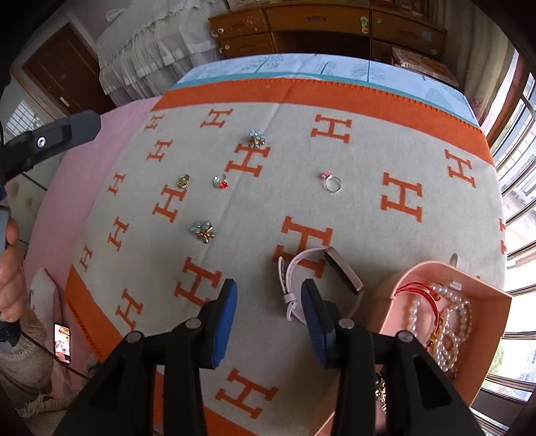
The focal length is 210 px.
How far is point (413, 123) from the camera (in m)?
0.193
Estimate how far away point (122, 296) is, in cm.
21.0
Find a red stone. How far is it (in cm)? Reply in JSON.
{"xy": [219, 180], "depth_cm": 22.3}
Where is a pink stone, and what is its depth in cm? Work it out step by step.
Pixel: (331, 182)
Edges: (320, 175), (340, 190)
Span in pixels = √((340 − 320)² + (190 − 175)²) = 25 px
Real span ≈ 2.4 cm
Distance from the camera = focal length × real span ÷ span in pixels = 210 × 2.4 ÷ 25 = 20.2 cm
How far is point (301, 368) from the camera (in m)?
0.143
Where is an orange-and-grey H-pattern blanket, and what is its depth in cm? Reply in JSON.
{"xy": [368, 161], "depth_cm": 19.1}
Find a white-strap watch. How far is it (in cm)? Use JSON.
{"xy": [314, 268], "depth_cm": 17.0}
